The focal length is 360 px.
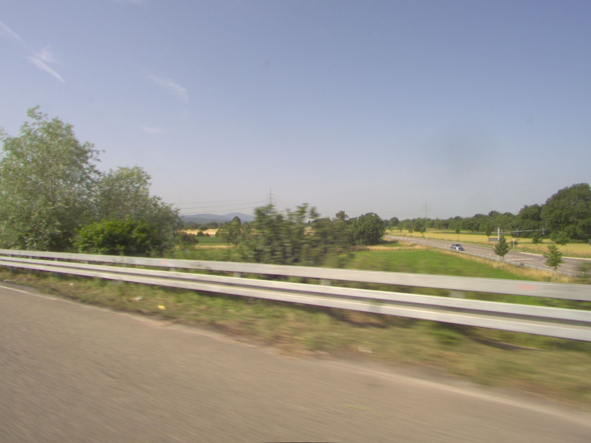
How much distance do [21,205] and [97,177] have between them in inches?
155

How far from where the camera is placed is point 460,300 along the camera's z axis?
293 inches

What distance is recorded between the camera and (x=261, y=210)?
9336 millimetres

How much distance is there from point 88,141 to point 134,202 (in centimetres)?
371

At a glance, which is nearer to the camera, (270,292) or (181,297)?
(270,292)

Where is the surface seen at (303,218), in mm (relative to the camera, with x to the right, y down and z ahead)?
(243, -76, 10315)

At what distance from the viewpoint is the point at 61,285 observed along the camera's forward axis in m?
10.2

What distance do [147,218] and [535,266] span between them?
5627 cm

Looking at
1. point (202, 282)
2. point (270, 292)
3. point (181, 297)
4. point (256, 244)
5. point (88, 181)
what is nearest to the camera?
point (270, 292)

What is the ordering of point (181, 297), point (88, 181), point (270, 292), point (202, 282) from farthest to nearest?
point (88, 181), point (181, 297), point (202, 282), point (270, 292)

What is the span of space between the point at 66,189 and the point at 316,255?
1363 cm

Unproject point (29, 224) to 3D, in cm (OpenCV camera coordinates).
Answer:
(-1154, 12, 1587)

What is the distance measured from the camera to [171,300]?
778 cm

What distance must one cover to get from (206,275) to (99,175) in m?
16.0

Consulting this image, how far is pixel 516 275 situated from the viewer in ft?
163

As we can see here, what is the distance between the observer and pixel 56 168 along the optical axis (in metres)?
20.0

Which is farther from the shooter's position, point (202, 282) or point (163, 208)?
point (163, 208)

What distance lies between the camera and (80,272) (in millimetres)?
10065

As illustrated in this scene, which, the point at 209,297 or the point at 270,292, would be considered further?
the point at 209,297

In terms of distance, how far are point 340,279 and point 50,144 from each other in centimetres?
1957

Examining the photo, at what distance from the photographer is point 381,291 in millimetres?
7635

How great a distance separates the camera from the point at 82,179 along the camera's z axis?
1890 cm

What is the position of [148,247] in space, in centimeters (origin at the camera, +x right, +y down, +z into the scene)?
(-717, 123, 1773)
